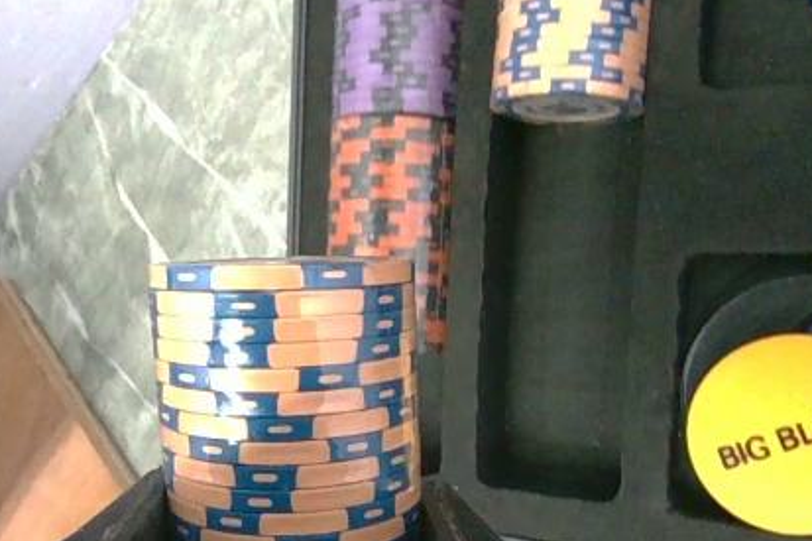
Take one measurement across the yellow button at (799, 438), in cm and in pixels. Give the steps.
Actual span ≈ 4.7 cm
Edge pixels: (799, 335), (799, 534)
Apparent span = 534 − 335 = 199 px
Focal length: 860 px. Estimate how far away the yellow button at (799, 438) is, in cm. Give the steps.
Depth = focal length × actual span / apparent span = 860 × 4.7 / 199 = 20.3 cm
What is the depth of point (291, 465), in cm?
11.6
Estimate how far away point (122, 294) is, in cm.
38.5
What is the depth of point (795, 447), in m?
0.202
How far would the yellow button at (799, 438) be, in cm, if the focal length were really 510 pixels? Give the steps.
Depth = focal length × actual span / apparent span = 510 × 4.7 / 199 = 12.0 cm
